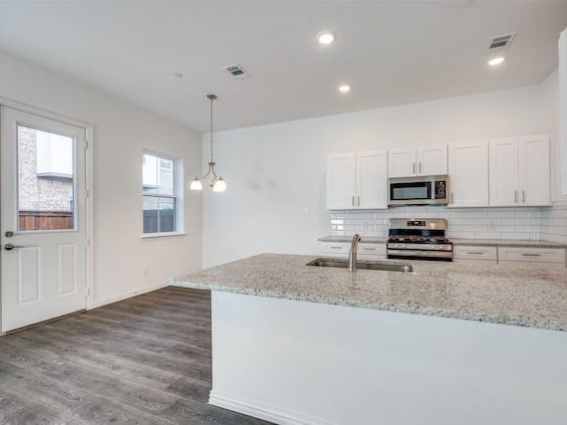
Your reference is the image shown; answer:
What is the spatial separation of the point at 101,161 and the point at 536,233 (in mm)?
5621

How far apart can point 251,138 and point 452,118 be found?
125 inches

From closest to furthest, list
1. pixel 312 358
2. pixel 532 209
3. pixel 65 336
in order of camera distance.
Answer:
pixel 312 358, pixel 65 336, pixel 532 209

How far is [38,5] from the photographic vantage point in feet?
7.22

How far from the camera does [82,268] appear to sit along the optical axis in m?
3.54

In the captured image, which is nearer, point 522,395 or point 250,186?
point 522,395

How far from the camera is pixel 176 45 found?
2.67m

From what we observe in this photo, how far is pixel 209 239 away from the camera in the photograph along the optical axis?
18.0ft

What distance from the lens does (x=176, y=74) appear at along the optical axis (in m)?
3.22

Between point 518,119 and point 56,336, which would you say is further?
point 518,119

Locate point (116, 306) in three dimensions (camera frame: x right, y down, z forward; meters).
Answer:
(-2.19, 1.23, 3.76)

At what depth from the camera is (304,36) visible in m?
2.52

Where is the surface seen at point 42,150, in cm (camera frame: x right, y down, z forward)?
(-267, -69, 320)

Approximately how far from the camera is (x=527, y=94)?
3447mm

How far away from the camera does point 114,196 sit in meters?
3.92

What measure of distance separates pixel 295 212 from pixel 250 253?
1.14 m

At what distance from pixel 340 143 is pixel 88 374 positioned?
404 centimetres

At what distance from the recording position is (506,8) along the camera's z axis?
2.14 metres

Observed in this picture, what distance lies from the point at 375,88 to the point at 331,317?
3054 mm

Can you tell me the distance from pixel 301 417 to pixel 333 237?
2803mm

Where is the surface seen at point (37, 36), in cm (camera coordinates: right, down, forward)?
(-221, -158, 259)

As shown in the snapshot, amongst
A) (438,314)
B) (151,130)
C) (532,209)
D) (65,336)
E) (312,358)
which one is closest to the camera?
(438,314)

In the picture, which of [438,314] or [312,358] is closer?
[438,314]
